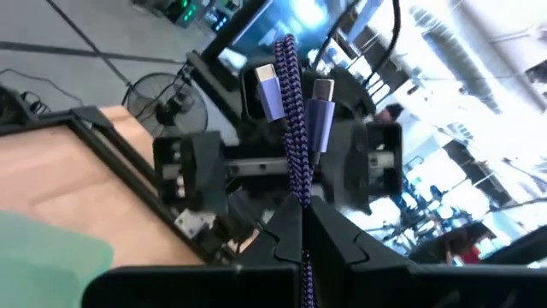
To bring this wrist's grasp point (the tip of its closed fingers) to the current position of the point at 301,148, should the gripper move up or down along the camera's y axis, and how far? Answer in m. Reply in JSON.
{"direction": "up", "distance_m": 0.022}

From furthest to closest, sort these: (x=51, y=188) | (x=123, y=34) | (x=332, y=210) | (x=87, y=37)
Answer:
(x=123, y=34)
(x=87, y=37)
(x=51, y=188)
(x=332, y=210)

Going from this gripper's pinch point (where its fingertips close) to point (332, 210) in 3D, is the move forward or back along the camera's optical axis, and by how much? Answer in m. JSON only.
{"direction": "back", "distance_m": 0.019}

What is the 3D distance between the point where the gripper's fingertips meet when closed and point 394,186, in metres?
0.12

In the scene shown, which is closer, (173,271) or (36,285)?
(173,271)

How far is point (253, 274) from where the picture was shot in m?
0.04

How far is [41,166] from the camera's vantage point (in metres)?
0.43

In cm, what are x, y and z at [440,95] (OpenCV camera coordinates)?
(225.4, -83.7, 375.2)

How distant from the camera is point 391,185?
206 mm

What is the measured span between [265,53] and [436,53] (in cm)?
340.3

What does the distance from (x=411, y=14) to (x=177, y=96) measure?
127.88 inches

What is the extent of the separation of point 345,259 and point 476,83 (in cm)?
430.2

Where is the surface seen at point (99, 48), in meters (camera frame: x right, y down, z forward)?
(-1.546, -0.950, 2.403)

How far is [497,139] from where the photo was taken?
3572mm

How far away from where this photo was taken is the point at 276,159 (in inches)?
8.01

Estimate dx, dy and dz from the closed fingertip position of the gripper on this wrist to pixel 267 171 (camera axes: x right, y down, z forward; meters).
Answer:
(-0.016, -0.008, 0.096)

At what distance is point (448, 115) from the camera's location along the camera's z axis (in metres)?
3.81

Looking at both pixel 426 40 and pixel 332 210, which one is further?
pixel 426 40

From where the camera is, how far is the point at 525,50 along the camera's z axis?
294.6 cm

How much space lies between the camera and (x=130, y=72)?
99.60 inches

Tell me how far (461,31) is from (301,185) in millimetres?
4147

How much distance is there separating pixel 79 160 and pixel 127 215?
13.1 centimetres

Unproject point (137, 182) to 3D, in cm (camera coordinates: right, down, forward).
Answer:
(-27.4, 5.1, 54.4)

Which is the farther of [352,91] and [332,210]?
[352,91]

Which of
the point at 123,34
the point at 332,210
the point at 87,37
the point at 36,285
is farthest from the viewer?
the point at 123,34

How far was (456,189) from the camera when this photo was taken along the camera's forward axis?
3.89 m

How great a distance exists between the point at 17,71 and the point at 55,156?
1741mm
